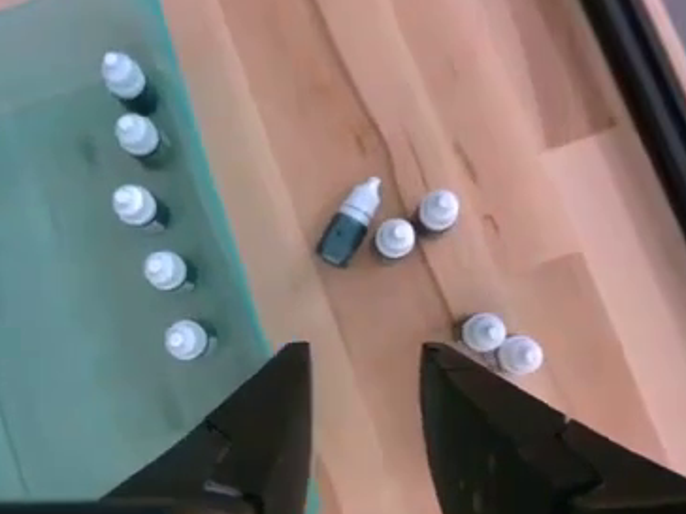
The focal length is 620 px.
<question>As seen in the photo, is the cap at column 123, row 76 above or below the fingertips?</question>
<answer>above</answer>
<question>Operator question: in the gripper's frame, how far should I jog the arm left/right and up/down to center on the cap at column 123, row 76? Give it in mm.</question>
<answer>left by 103 mm / up by 40 mm</answer>
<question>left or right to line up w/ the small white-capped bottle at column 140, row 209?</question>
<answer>left</answer>
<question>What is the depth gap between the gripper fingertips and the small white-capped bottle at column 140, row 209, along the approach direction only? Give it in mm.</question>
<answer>178 mm</answer>
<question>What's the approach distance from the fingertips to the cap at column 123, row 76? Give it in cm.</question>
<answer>20.7 cm</answer>
